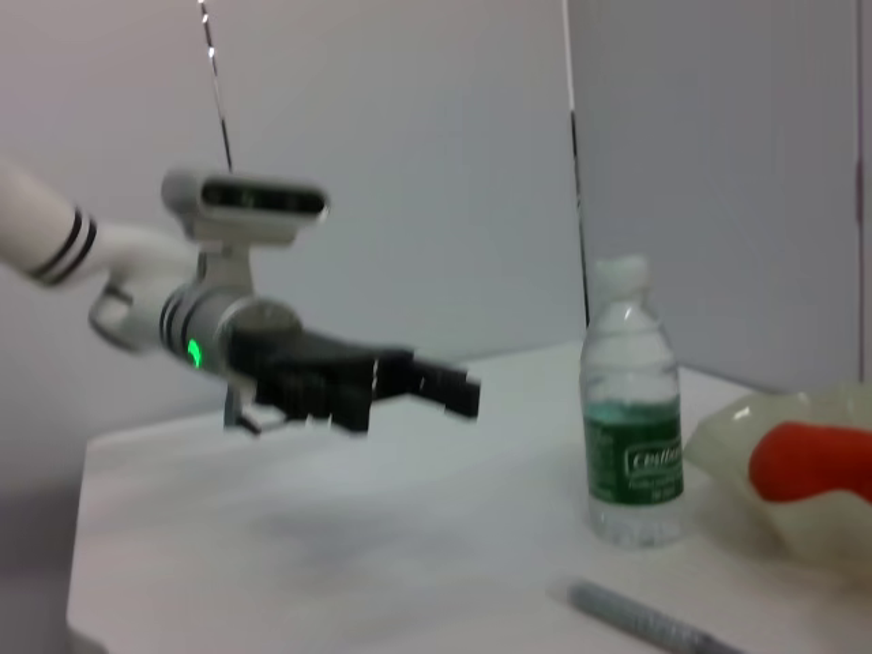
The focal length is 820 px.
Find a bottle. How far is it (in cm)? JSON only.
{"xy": [630, 424], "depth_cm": 48.7}
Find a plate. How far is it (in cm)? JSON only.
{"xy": [743, 442], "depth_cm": 56.1}
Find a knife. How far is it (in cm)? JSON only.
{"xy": [641, 620], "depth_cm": 41.3}
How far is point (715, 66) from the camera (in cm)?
76.0
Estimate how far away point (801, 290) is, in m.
0.717
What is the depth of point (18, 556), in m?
0.879
